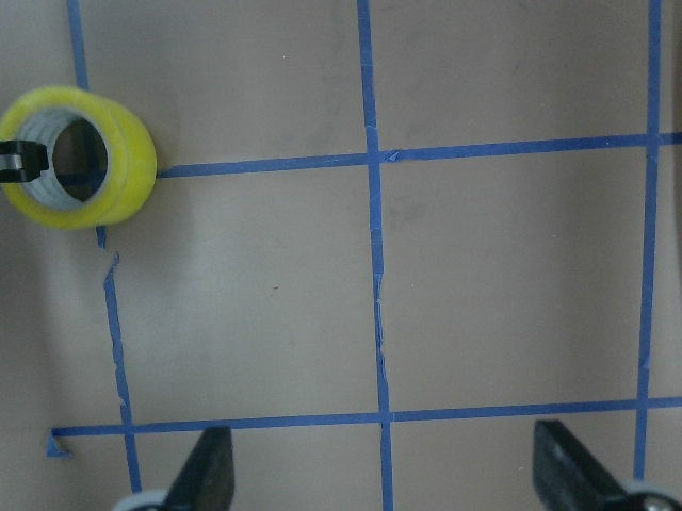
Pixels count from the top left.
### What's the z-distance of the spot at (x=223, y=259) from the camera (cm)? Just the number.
44.3

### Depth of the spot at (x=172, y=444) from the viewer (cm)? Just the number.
47.4

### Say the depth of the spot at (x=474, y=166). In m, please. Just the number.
0.425

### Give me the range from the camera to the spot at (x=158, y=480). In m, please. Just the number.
0.481

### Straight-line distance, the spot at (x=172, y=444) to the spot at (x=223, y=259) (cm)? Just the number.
19.1

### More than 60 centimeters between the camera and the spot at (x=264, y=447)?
No.

